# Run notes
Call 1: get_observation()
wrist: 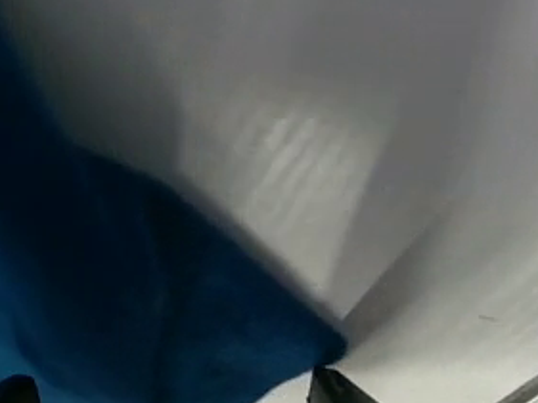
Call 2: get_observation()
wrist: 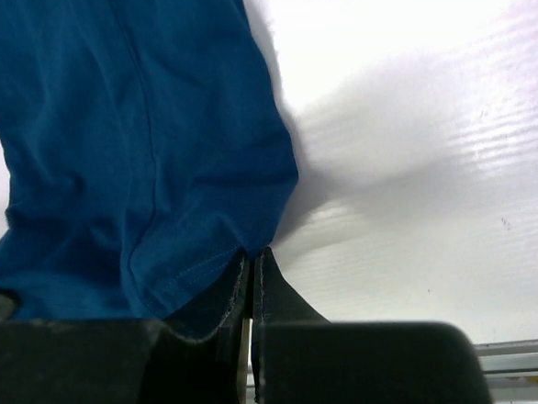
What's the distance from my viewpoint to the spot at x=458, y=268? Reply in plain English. Maybe 17.5 centimeters.
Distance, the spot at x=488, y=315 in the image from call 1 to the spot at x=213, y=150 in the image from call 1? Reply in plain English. Roughly 6.1 centimeters in a straight line.
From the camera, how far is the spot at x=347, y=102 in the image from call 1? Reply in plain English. 11.0 centimeters from the camera.
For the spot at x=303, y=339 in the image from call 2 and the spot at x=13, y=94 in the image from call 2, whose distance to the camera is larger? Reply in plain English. The spot at x=13, y=94 in the image from call 2 sits farther back.
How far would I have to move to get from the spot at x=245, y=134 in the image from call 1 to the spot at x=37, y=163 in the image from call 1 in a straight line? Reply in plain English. I get 3.3 centimeters.
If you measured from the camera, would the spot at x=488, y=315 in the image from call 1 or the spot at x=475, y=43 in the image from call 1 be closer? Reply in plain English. The spot at x=475, y=43 in the image from call 1 is the nearer one.
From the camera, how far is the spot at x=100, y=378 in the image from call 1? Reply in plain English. The depth is 14.9 centimeters.
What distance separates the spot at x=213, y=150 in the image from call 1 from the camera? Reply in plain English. It's 11.8 centimeters away.
